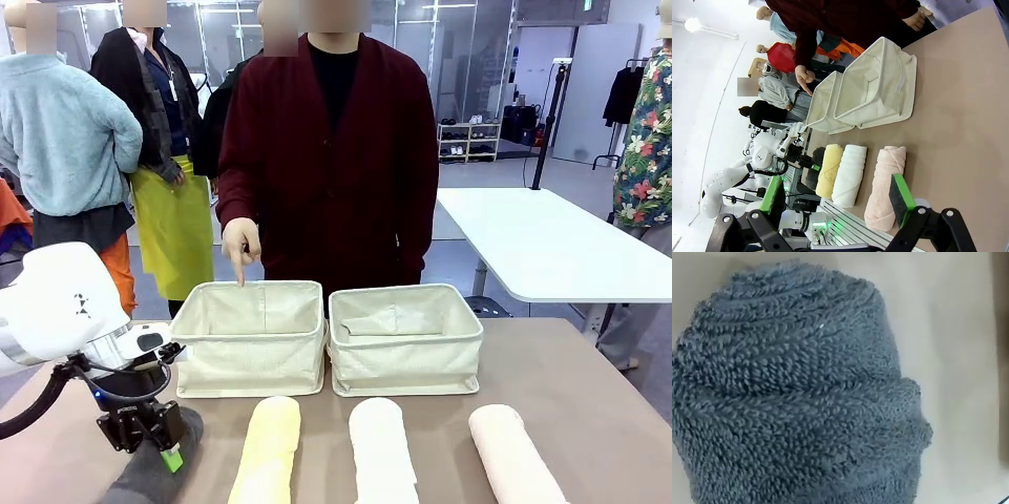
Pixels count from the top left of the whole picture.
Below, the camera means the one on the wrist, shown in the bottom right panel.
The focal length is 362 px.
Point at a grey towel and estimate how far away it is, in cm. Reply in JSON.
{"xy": [793, 418], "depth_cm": 8.2}
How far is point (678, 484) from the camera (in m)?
0.15
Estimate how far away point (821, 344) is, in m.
0.08
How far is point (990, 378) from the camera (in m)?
0.19
